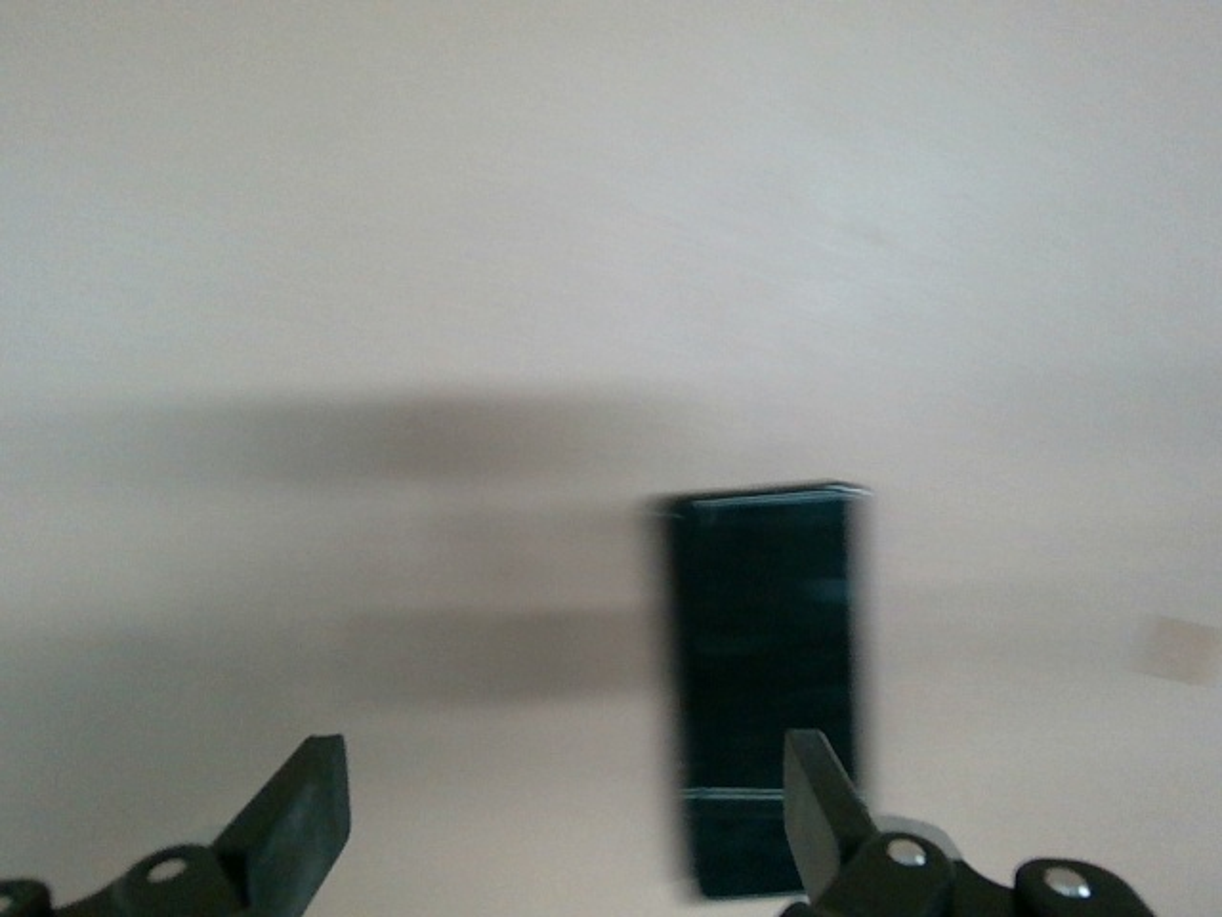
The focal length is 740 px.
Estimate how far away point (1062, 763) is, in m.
0.286
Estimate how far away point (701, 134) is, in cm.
24.2
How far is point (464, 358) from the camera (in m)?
0.252
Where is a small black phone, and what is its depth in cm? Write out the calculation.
Location: (757, 558)
Endpoints: (676, 697), (851, 685)
Size in pixels = √((851 - 676)² + (697 - 685)²) = 175 px
Real size ≈ 6.6 cm
Depth = focal length × real size / size in pixels = 740 × 6.6 / 175 = 27.9 cm
